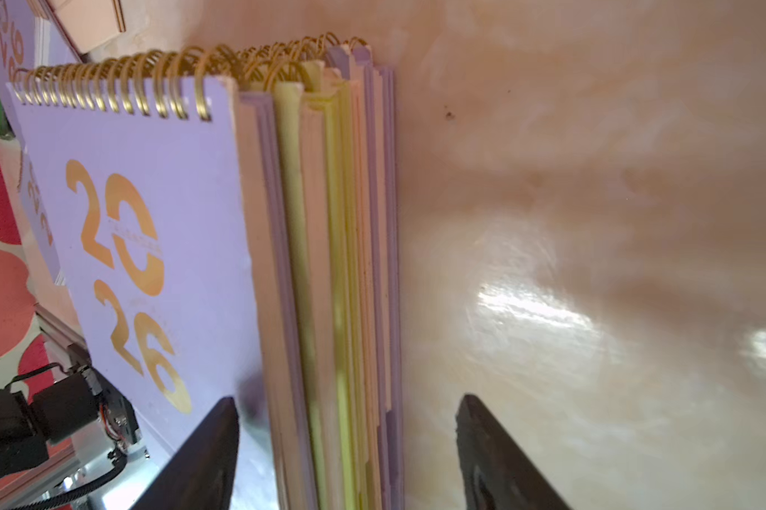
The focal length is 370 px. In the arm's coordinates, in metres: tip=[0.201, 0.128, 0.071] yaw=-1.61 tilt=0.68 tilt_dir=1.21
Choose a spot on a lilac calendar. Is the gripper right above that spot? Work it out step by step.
Lilac calendar: at (153, 230)
Spot straight below the gripper: (448, 311)
Offset right in the picture ~ -0.054 m
Offset up in the picture ~ 0.041 m
Picture right, in the arm's axes = (cos(yaw), sin(yaw)) = (cos(-1.61), sin(-1.61)) = (-0.039, -0.999)
Picture up, in the arm's axes = (-sin(yaw), cos(yaw)) = (0.999, -0.039)
Move = offset right * picture right + offset up * picture up = -0.054 * (-0.039, -0.999) + 0.041 * (0.999, -0.039) = (0.043, 0.052) m
New position = tip + move = (0.201, 0.128) + (0.043, 0.052) = (0.244, 0.180) m
Distance to move = sqrt(0.043**2 + 0.052**2) = 0.067 m
Lined up (within 0.02 m)? 0.067 >= 0.02, so no
